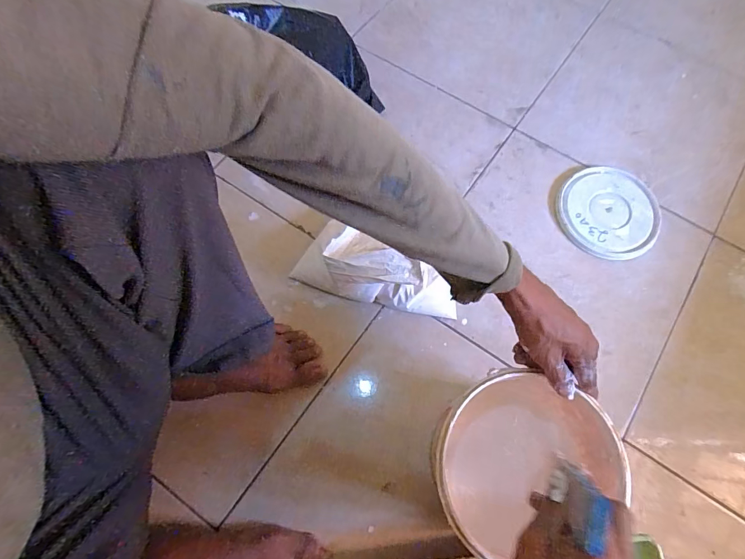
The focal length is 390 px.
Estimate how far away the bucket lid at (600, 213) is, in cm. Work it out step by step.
Opposite edges: (553, 213), (660, 213)
True size ≈ 18.5 cm
Apparent size = 660 - 553 = 107 px
Depth = focal length * true size / apparent size = 390 * 18.5 / 107 = 67.4 cm
